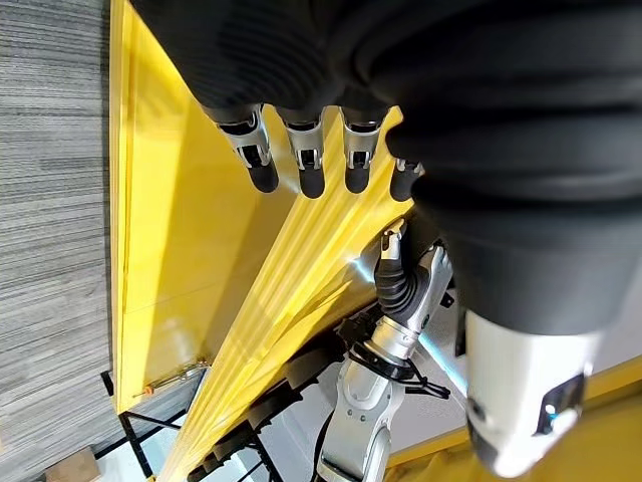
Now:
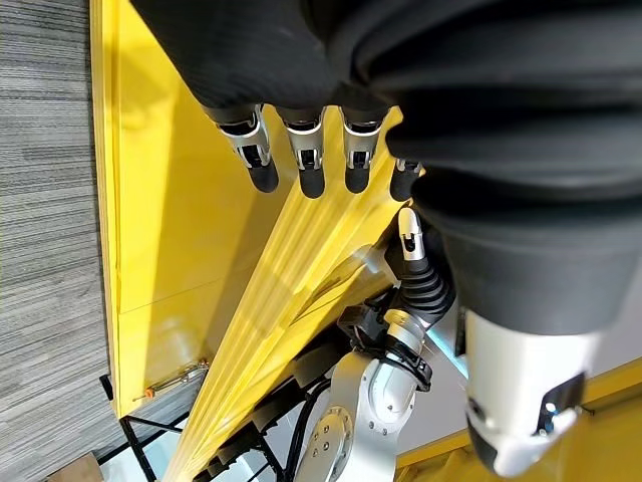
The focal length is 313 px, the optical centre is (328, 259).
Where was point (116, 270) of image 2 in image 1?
[124, 272]
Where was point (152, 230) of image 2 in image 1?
[159, 237]
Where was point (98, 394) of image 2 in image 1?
[99, 389]
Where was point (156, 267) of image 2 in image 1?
[161, 271]
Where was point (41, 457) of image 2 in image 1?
[40, 450]
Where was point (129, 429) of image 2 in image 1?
[128, 424]
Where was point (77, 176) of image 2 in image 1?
[89, 184]
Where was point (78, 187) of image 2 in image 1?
[90, 194]
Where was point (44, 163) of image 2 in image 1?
[59, 172]
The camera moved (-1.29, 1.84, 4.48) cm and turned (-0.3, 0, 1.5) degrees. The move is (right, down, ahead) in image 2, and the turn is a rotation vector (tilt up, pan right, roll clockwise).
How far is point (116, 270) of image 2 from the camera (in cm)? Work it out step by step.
In image 1: (124, 272)
Lens distortion: small
Corrected for the turn = (124, 272) rotated by (0.3, 0, -1.5) degrees = (124, 276)
Parallax in x = 124 - 116 = 8 px, too small to triangulate
Estimated depth: about 65.7 cm
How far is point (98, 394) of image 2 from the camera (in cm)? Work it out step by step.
In image 1: (99, 389)
Lens distortion: small
Corrected for the turn = (99, 389) rotated by (0.3, 0, -1.5) degrees = (103, 393)
Parallax in x = 103 - 98 = 5 px, too small to triangulate
Estimated depth: about 143.7 cm
